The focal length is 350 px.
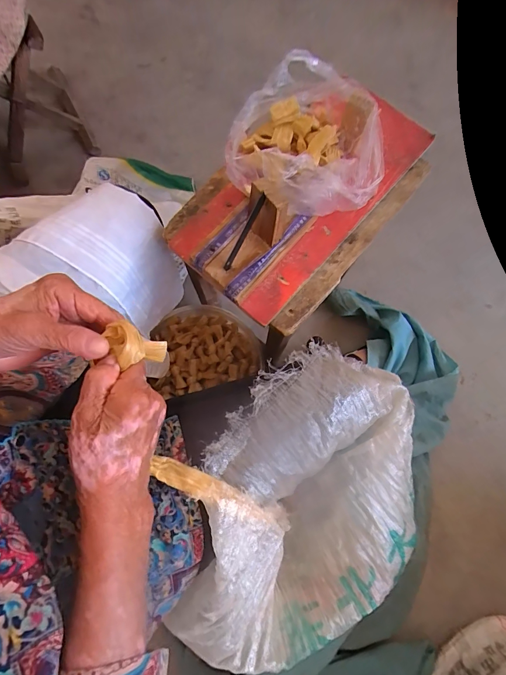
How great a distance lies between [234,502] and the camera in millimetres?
336

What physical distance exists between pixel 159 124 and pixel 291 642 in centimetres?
121.6

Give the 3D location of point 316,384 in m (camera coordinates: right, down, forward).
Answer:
(0.072, 0.053, 0.392)

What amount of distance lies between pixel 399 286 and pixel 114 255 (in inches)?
30.05

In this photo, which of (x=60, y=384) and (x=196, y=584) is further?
(x=196, y=584)

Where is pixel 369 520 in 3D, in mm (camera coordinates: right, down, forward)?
(157, 246, 467)

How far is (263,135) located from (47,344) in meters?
0.388

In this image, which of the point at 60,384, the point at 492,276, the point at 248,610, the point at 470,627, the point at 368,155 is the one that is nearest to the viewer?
the point at 60,384

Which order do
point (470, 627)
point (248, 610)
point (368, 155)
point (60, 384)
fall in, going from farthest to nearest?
point (470, 627), point (368, 155), point (248, 610), point (60, 384)

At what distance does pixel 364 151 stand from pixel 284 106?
12.0cm

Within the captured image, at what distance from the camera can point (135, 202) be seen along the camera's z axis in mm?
453

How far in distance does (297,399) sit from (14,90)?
1011 mm

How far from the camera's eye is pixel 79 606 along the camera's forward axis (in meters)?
0.229

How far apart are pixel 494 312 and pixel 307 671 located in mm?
897

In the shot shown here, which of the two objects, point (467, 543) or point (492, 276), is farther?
point (492, 276)

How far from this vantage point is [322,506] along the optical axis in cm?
49.7

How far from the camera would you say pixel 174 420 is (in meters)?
0.396

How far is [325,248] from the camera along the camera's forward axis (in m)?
0.465

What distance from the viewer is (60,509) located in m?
0.285

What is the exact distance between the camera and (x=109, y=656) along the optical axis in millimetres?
221

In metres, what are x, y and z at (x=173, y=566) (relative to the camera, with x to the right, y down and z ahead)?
(-0.076, 0.217, 0.329)

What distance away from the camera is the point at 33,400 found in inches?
12.64

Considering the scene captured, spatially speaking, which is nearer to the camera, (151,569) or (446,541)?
(151,569)
